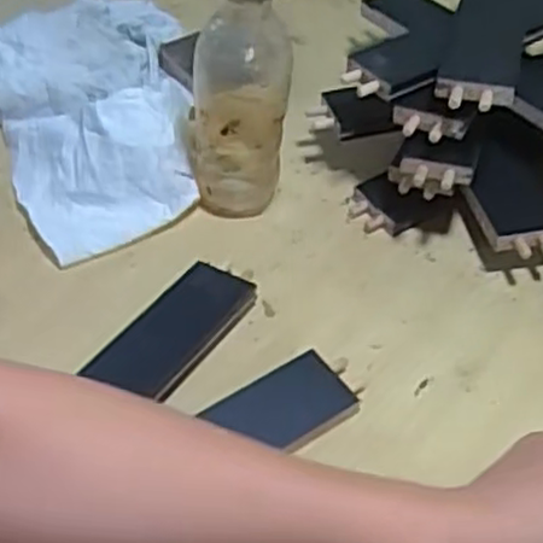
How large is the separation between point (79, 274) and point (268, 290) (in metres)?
0.15

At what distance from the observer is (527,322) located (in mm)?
653

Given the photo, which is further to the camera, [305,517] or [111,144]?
[111,144]

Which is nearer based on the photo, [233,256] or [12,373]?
[12,373]

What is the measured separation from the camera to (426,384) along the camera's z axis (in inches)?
23.84

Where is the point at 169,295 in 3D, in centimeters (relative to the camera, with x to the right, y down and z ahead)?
(-7.7, 1.8, 64.1)

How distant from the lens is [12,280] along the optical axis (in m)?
0.65

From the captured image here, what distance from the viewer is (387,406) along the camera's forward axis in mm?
591

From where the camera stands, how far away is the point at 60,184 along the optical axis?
688 mm

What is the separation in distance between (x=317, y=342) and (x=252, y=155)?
154 millimetres

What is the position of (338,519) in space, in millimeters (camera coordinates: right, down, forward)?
(28, 104, 349)

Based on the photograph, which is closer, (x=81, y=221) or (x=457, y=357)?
(x=457, y=357)

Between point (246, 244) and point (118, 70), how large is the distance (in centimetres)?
24.2

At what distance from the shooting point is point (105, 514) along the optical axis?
1.127 ft

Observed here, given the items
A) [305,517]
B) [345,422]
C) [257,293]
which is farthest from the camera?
[257,293]

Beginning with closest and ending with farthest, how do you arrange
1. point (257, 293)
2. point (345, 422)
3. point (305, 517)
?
point (305, 517), point (345, 422), point (257, 293)

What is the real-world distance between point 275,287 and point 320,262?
0.05 metres

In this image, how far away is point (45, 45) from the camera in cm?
76.9

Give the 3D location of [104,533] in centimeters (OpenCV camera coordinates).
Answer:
(-6.9, 10.9, 34.6)

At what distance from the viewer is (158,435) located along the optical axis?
35.5 cm

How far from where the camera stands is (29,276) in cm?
65.6

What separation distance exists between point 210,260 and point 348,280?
108mm

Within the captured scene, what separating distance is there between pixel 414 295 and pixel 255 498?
341 millimetres
